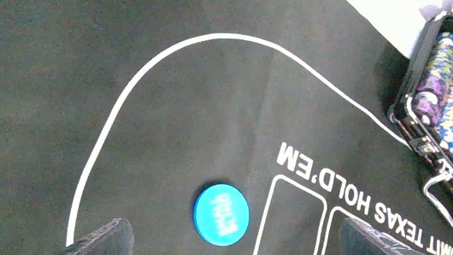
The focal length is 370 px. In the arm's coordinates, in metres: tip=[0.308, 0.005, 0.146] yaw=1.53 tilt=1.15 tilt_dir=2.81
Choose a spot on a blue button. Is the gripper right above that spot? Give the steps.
Blue button: pixel (220, 211)
Going straight down, the gripper lands at: (131, 237)
Offset right in the image ≈ 0.071 m
Offset up in the image ≈ 0.022 m
Image right, in the arm's axes = (cos(yaw), sin(yaw)) = (cos(1.53), sin(1.53)) = (0.041, 0.999)
Image up, in the arm's axes = (-sin(yaw), cos(yaw)) = (-0.999, 0.041)
Move = offset right * image right + offset up * image up = 0.071 * (0.041, 0.999) + 0.022 * (-0.999, 0.041) = (-0.019, 0.072) m
Goal = tip + move = (0.308, 0.005) + (-0.019, 0.072) = (0.289, 0.077) m
Distance to move = sqrt((-0.019)^2 + 0.072^2) = 0.074 m
Lined up (within 0.02 m)? 0.074 >= 0.02, so no
